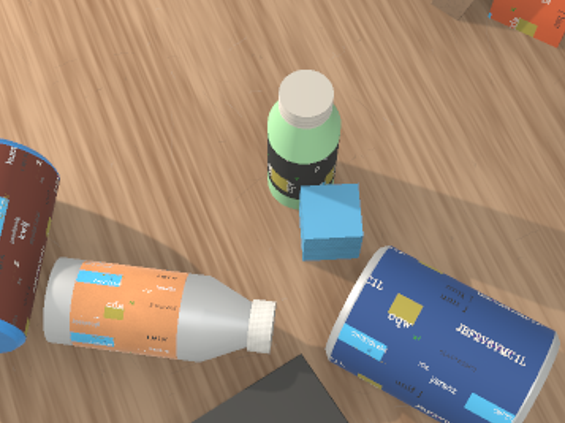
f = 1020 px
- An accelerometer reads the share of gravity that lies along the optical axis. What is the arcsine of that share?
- 65°
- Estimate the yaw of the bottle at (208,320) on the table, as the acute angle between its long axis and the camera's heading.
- 84°
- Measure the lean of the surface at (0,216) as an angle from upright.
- 59°
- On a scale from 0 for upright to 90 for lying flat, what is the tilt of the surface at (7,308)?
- 34°
